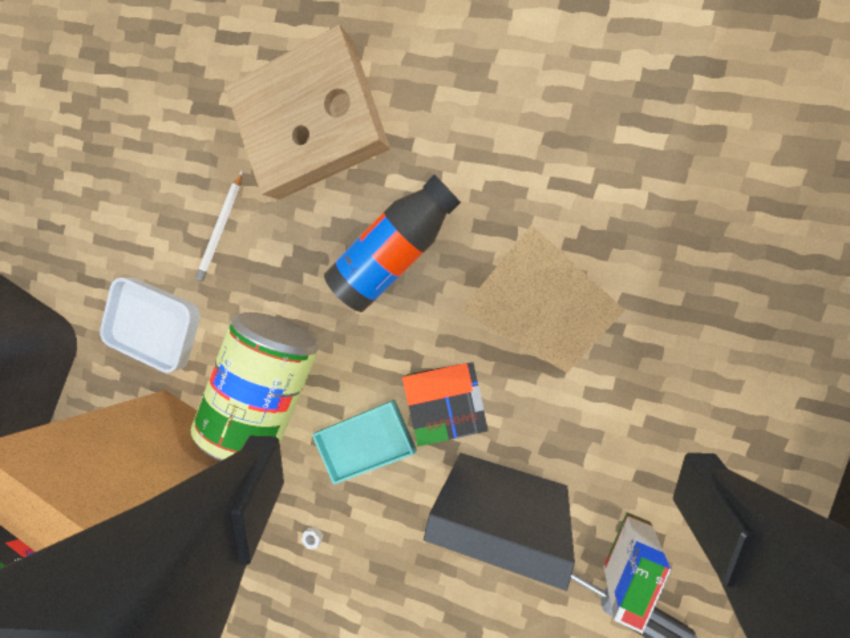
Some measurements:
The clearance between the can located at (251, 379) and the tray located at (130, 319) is 0.060 m.
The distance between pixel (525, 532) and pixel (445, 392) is 0.131 m.
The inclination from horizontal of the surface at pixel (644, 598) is 0 deg.
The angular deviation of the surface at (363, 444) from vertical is 90 deg.
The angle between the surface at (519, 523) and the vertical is 0 deg.
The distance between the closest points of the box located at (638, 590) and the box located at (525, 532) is 0.046 m.
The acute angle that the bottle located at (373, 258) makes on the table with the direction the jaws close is 45 deg.
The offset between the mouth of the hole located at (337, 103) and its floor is 0.011 m.
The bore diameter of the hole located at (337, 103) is 0.022 m.
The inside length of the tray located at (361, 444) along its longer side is 0.078 m.
